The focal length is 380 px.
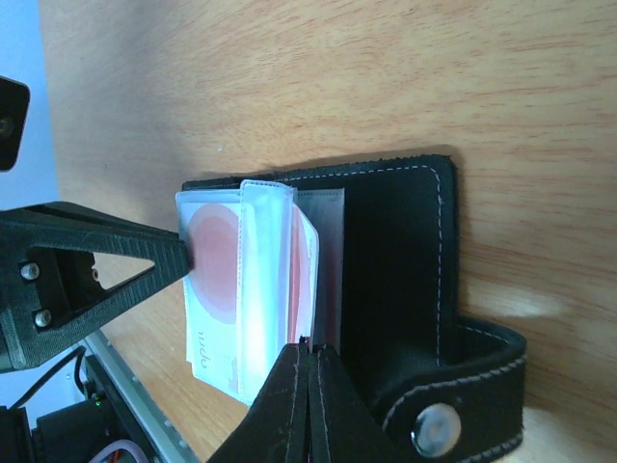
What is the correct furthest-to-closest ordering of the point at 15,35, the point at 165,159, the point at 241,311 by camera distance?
the point at 15,35
the point at 165,159
the point at 241,311

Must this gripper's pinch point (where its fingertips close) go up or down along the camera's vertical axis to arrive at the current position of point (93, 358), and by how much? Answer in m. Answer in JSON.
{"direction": "down", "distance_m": 0.118}

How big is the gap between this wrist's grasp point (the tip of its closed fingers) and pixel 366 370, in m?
0.031

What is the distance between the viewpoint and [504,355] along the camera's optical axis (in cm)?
7.4

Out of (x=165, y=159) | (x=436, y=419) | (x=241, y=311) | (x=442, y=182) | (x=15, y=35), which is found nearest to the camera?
(x=436, y=419)

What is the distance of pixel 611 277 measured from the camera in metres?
0.073

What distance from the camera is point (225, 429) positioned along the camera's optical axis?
0.700ft

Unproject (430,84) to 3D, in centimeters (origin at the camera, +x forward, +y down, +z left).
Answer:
(9.6, -3.7, -3.2)

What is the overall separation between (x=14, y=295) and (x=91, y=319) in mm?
30

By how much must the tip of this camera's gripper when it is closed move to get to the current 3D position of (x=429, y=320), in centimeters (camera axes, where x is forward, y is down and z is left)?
(0.4, -1.0, -3.2)

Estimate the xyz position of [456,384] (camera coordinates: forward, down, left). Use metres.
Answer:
(0.067, 0.028, -0.027)

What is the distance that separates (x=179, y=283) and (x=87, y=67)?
236 mm

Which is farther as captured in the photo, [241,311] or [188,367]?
[188,367]

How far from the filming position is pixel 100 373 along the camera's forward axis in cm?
41.0

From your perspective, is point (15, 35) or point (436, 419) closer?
point (436, 419)

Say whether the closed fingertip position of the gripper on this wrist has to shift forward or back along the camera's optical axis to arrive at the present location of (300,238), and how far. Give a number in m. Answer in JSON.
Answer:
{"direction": "forward", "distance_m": 0.026}

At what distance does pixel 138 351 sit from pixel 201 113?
0.233 m

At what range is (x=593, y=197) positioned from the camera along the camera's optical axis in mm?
73

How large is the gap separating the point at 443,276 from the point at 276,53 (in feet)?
0.327

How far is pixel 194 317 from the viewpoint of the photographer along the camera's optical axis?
187 mm

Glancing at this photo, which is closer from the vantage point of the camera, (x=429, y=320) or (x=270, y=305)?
(x=429, y=320)

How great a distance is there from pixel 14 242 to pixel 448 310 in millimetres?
161

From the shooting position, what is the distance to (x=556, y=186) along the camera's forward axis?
0.078 metres

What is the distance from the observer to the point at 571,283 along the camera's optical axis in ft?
0.255

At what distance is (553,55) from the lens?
2.97 inches

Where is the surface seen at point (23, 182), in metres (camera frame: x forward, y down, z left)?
(0.549, -0.067, 0.413)

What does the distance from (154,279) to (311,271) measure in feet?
0.312
